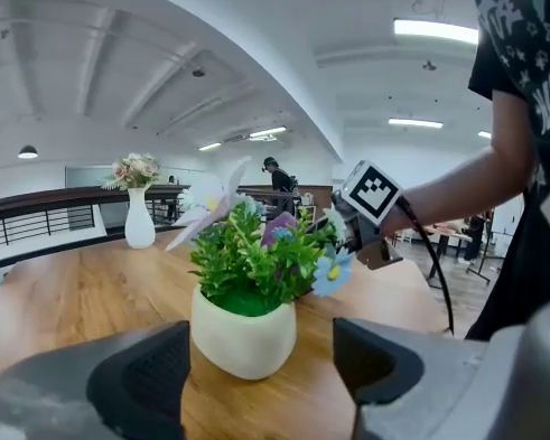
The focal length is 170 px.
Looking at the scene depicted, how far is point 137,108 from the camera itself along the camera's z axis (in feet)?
10.620

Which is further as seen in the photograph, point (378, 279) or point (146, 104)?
point (146, 104)

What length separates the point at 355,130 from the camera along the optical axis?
425.1cm

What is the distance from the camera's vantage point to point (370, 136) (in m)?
4.113

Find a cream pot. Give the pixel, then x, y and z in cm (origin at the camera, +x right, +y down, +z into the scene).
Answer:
(242, 333), at (-2.7, 9.8, 12.6)

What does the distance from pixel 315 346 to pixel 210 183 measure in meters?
0.219

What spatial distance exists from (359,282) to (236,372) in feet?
1.076

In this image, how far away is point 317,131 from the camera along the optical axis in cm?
272.4

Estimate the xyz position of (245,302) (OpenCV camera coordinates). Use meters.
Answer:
(-0.028, 0.082, 0.154)

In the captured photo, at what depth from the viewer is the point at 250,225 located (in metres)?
0.162

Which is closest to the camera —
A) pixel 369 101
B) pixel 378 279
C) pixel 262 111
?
pixel 378 279

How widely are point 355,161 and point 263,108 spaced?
2.772m

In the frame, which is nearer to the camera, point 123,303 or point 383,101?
point 123,303

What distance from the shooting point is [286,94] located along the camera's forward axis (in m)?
1.707

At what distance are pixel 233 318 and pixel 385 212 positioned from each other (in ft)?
0.741

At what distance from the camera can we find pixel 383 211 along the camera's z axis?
21.2 centimetres

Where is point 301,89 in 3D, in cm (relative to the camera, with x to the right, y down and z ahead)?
(38.0, -174.1, 197.0)

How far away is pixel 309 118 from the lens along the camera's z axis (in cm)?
224.7
